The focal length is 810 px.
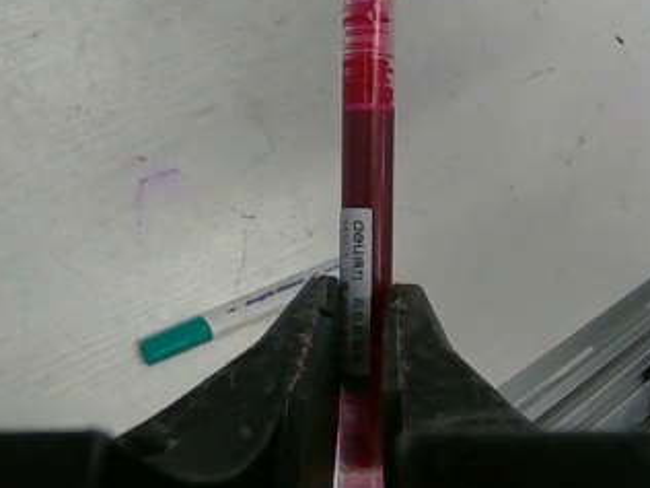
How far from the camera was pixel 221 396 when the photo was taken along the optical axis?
0.307 feet

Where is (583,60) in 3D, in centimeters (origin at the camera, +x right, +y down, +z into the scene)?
(15.9, -11.3, 48.2)

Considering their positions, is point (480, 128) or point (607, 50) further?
point (607, 50)

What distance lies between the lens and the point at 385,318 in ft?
0.402

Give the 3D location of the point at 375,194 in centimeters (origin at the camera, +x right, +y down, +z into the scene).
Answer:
(0.9, -0.8, 13.5)

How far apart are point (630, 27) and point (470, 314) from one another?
0.709 ft

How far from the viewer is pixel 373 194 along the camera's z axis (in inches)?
5.30

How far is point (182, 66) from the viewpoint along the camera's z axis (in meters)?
0.375

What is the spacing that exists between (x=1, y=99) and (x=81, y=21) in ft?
0.156

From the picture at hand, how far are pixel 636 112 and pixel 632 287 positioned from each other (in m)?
0.114

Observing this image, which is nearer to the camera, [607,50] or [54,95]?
[54,95]

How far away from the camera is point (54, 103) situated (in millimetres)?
352

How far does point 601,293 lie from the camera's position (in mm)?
499

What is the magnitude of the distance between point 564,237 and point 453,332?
9.7 centimetres

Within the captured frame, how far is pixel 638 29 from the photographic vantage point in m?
0.502

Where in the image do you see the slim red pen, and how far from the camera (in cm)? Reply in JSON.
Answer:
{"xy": [365, 182], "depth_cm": 13.4}

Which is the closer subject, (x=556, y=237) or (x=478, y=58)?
(x=478, y=58)

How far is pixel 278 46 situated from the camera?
1.297 ft
